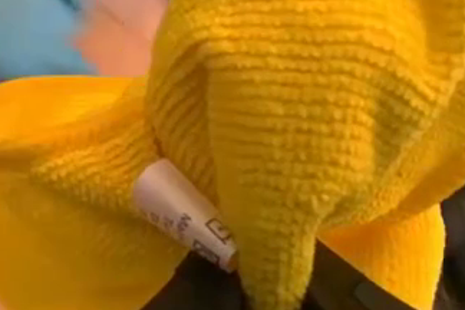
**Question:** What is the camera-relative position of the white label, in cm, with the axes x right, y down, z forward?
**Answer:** (-0.6, 1.1, 8.1)

